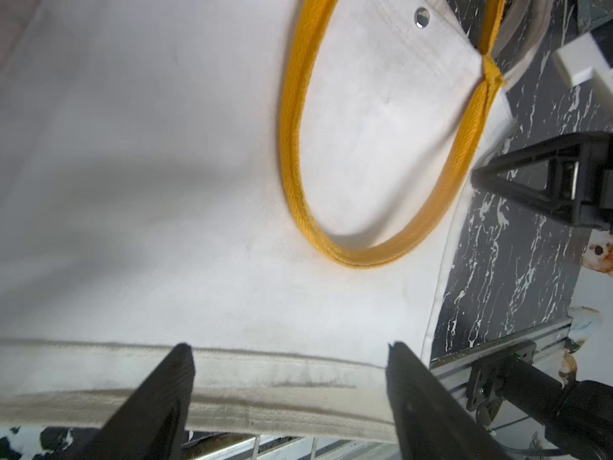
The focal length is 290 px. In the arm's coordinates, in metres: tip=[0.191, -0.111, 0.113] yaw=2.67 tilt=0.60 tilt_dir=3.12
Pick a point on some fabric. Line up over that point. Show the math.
Fabric: pixel (147, 97)
Where the gripper would land: (223, 270)
Gap right in the image ≈ -0.028 m
Gap up in the image ≈ 0.081 m
Image right, in the arm's axes = (cos(yaw), sin(yaw)) = (cos(2.67), sin(2.67)) = (-0.891, 0.454)
Image up, in the arm's axes = (-sin(yaw), cos(yaw)) = (-0.454, -0.891)
Move = gap right × image right + gap up × image up = -0.028 × (-0.891, 0.454) + 0.081 × (-0.454, -0.891) = (-0.012, -0.085) m
Goal = tip + move = (0.191, -0.111) + (-0.012, -0.085) = (0.179, -0.196) m
Distance to move = √((-0.012)² + (-0.085)²) = 0.086 m
Lined up already (within 0.02 m)? 0.086 ≥ 0.02, so no
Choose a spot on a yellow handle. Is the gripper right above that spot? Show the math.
Yellow handle: pixel (299, 69)
Where the gripper would land: (223, 270)
Gap right in the image ≈ 0.041 m
Gap up in the image ≈ 0.095 m
Image right, in the arm's axes = (cos(yaw), sin(yaw)) = (cos(2.67), sin(2.67)) = (-0.891, 0.454)
Image up, in the arm's axes = (-sin(yaw), cos(yaw)) = (-0.454, -0.891)
Move = gap right × image right + gap up × image up = 0.041 × (-0.891, 0.454) + 0.095 × (-0.454, -0.891) = (-0.080, -0.066) m
Goal = tip + move = (0.191, -0.111) + (-0.080, -0.066) = (0.111, -0.177) m
Distance to move = √((-0.080)² + (-0.066)²) = 0.104 m
Lined up (within 0.02 m)? 0.104 ≥ 0.02, so no
